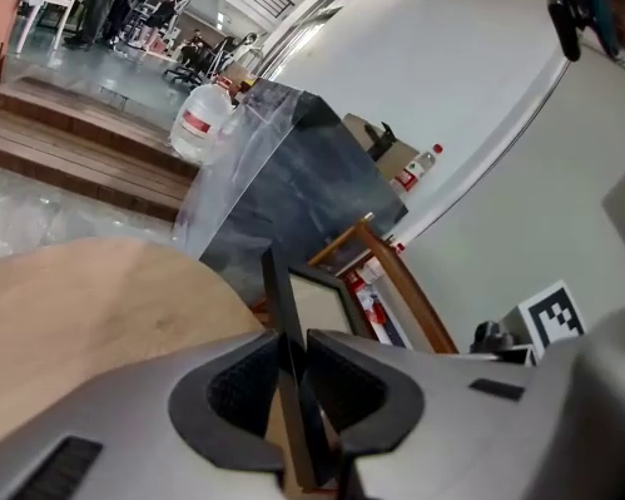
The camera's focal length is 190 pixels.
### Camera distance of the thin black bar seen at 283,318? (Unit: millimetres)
121 mm

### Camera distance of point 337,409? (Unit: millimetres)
88 mm

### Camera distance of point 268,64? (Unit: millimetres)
3060 mm

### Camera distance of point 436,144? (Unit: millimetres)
525 mm

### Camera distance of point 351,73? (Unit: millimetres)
1001 mm

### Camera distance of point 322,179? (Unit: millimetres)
372 mm

